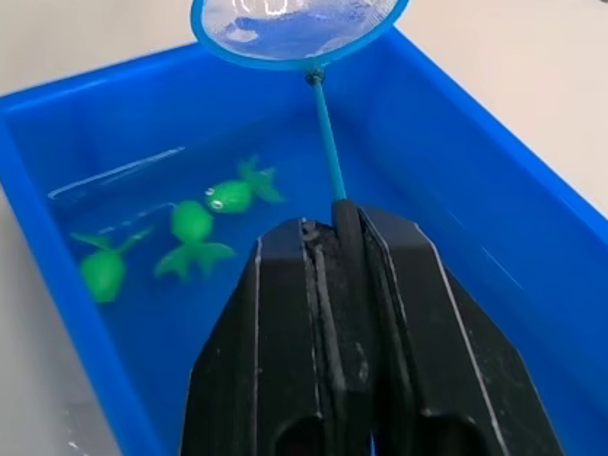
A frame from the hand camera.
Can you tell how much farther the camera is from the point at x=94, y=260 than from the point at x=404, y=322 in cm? 17.3 cm
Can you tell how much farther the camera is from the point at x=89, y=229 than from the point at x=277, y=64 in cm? 8.2 cm
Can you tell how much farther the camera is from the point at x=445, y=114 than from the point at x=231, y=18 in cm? 7.0 cm
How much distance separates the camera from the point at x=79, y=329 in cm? 17.4 cm
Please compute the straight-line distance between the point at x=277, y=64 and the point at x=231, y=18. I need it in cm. 2.9 cm
